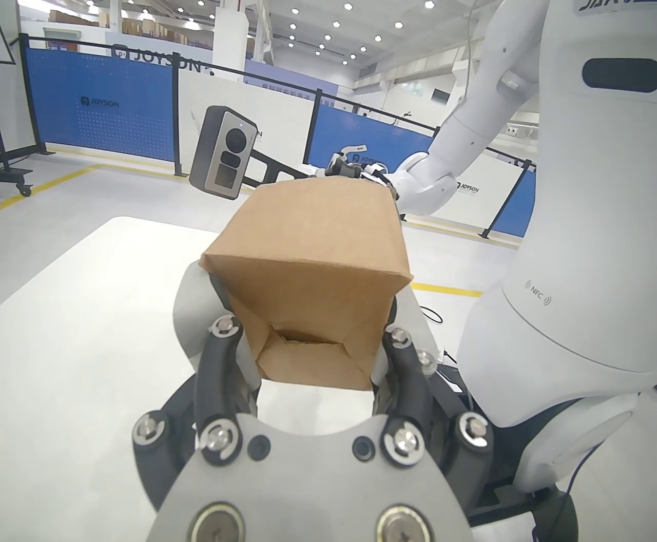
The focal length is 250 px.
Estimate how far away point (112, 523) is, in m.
0.19
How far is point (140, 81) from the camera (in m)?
2.29
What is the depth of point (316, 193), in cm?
12.4
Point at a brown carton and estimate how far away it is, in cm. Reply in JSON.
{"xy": [311, 262], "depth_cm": 8.7}
